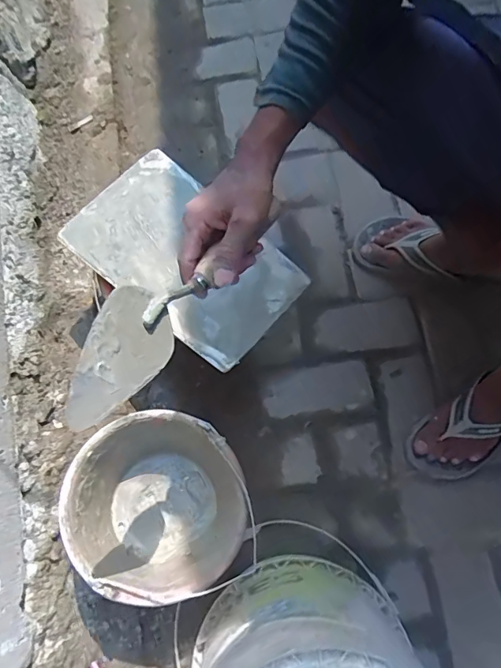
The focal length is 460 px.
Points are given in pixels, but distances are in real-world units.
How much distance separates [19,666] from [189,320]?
20.47 inches

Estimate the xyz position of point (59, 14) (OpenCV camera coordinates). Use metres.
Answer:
(-0.435, -0.722, 1.045)

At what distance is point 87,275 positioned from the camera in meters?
0.841

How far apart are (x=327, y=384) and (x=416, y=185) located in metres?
0.343

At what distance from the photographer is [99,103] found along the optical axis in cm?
94.9

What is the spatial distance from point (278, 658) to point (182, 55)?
40.97 inches

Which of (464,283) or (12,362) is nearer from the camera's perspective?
(12,362)

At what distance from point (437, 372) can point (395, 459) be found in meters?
0.167

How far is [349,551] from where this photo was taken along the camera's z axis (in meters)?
0.704

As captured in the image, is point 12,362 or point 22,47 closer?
point 12,362

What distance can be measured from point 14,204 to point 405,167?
0.647 metres

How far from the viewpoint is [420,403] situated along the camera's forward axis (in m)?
0.794

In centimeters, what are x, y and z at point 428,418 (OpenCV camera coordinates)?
(29.3, 14.2, 76.8)

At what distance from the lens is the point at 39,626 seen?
0.630 metres

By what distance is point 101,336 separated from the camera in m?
0.405

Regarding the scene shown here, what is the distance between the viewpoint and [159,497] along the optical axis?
2.302 ft

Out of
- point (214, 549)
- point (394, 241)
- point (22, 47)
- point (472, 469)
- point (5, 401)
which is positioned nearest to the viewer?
point (214, 549)

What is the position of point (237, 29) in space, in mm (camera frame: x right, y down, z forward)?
(-29, -637, 988)

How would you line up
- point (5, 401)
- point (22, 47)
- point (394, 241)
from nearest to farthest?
point (5, 401) → point (394, 241) → point (22, 47)

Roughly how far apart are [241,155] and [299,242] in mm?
441

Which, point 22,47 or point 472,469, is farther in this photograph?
point 22,47

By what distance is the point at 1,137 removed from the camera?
2.659 ft

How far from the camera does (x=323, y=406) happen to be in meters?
0.792
